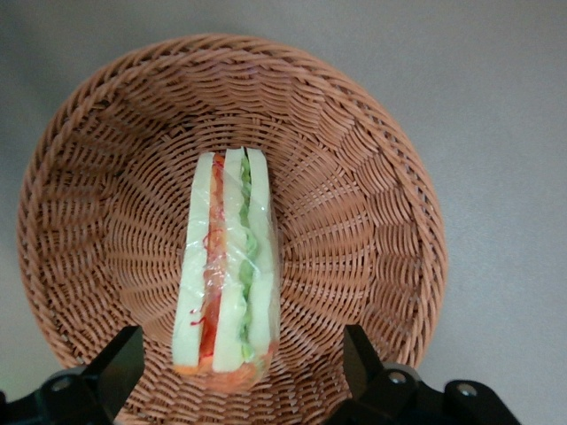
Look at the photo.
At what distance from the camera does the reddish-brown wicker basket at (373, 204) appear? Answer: 239 millimeters.
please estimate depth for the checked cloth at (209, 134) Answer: No checked cloth in view, so I can't say.
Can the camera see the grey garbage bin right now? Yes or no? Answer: No.
